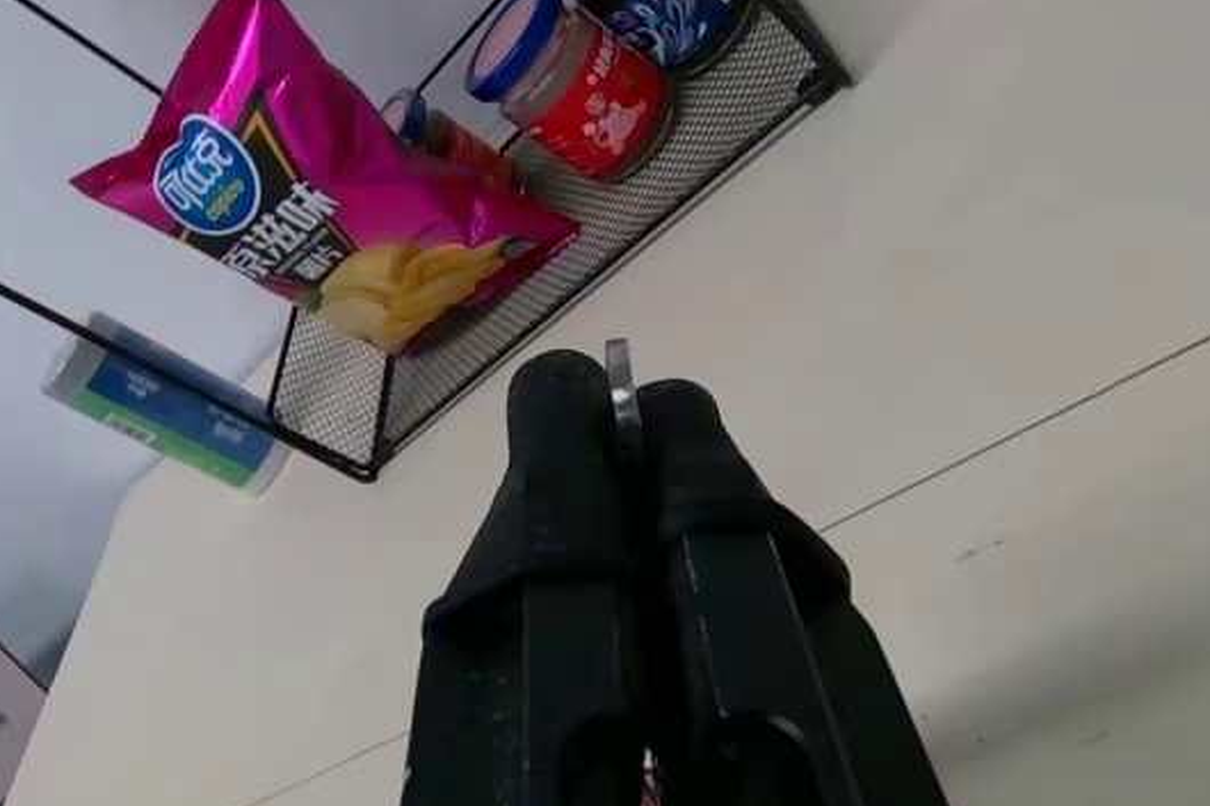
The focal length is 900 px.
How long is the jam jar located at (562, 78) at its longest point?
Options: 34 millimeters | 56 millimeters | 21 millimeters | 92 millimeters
92 millimeters
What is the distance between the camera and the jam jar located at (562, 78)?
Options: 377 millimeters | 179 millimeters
377 millimeters
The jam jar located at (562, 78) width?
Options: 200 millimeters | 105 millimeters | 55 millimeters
55 millimeters
